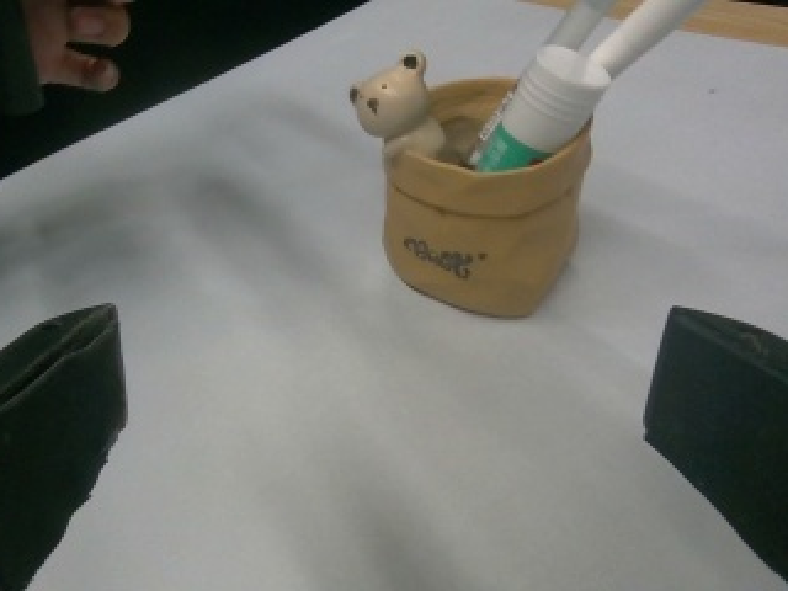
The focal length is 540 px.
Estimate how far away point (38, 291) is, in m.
0.331
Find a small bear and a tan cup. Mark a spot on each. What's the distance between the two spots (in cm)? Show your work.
Small bear: pixel (390, 97), depth ~ 18.8 cm
Tan cup: pixel (481, 227), depth ~ 19.8 cm
Offset across the image ~ 5.7 cm
Depth offset = 19.8 - 18.8 = 1.0 cm
Total distance = sqrt(offset across the image**2 + depth offset**2) = sqrt(5.7**2 + 1.0**2) = 5.8 cm
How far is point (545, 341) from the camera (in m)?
0.220
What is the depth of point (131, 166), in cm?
41.8
